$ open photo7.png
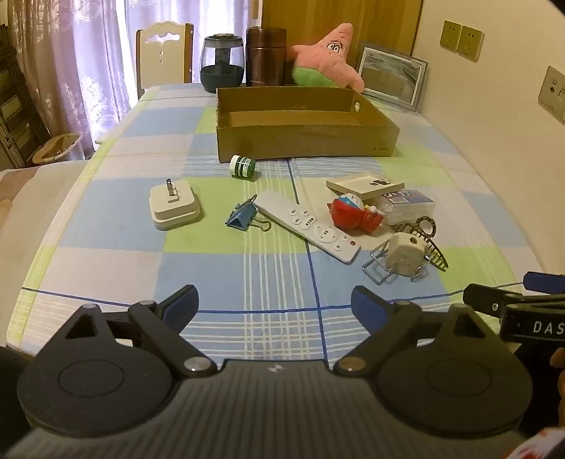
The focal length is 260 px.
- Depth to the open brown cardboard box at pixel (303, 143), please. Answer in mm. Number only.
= 422
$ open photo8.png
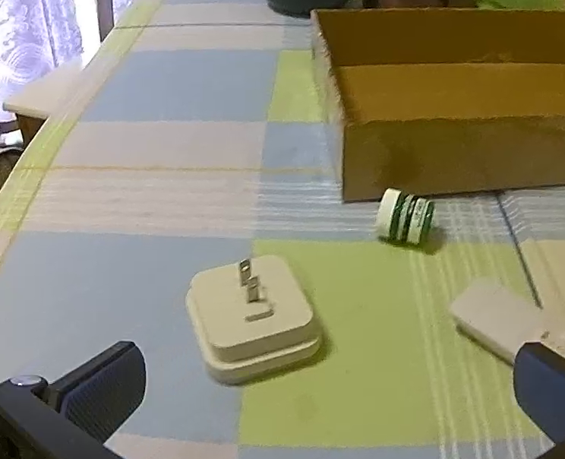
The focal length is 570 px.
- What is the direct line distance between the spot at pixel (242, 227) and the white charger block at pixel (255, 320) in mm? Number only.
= 105
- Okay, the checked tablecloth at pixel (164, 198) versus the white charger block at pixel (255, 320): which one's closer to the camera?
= white charger block
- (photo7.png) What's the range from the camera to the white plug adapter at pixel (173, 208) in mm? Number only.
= 306
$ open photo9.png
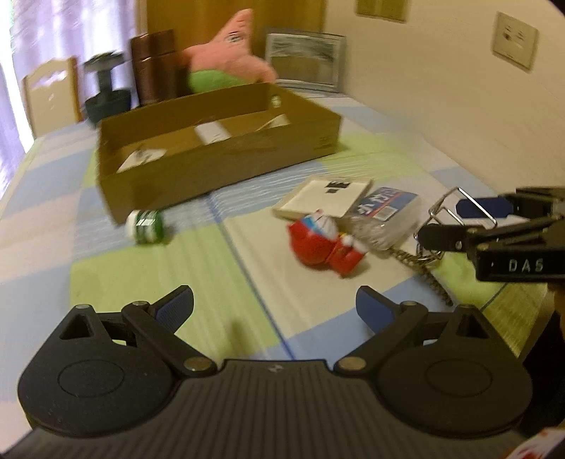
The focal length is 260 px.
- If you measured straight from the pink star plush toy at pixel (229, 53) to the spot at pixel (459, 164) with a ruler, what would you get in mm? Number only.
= 530
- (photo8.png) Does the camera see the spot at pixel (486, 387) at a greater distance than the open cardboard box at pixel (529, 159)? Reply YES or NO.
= NO
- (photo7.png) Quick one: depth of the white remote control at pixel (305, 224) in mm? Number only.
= 320
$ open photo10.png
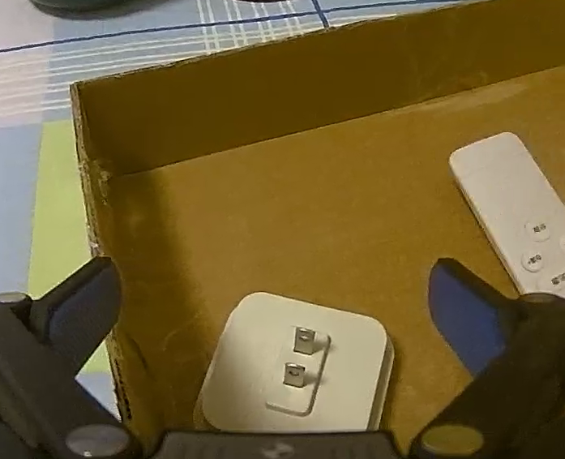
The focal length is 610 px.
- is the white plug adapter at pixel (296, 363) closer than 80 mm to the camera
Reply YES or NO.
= NO
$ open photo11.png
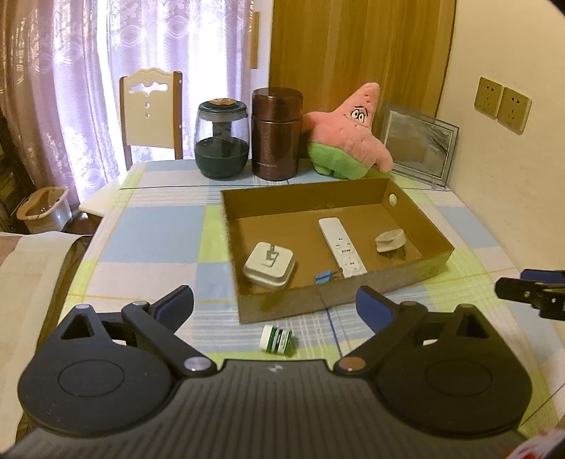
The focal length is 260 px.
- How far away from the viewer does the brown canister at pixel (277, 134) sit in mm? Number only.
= 515
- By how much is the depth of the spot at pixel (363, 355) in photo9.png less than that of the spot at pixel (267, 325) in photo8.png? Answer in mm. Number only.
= 220
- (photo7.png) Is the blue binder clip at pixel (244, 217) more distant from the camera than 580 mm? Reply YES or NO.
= NO
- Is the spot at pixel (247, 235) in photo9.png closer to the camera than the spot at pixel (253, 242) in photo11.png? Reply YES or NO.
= YES
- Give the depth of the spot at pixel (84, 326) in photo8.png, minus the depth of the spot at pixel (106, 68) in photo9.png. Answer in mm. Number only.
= -74
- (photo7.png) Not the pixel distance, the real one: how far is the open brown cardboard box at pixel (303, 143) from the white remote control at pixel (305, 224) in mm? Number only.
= 170
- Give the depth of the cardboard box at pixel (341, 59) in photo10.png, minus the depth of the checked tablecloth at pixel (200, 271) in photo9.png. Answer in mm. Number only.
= 37
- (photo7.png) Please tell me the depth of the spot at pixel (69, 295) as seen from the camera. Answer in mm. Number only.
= 232
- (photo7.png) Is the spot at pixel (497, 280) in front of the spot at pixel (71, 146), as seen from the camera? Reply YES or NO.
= YES
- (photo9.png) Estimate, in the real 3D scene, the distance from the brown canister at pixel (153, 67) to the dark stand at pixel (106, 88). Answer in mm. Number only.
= 118
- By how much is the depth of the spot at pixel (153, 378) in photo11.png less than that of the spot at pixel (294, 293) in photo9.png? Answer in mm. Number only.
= 169
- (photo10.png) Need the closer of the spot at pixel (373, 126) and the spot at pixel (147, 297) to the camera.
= spot at pixel (147, 297)
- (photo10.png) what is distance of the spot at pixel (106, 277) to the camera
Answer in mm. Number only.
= 132
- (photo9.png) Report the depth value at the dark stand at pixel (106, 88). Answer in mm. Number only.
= 427
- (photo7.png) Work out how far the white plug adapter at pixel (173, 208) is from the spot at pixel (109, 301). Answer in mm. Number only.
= 137
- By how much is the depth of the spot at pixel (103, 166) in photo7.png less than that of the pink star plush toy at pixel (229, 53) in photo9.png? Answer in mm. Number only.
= 76
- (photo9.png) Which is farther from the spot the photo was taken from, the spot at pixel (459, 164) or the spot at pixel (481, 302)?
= spot at pixel (459, 164)
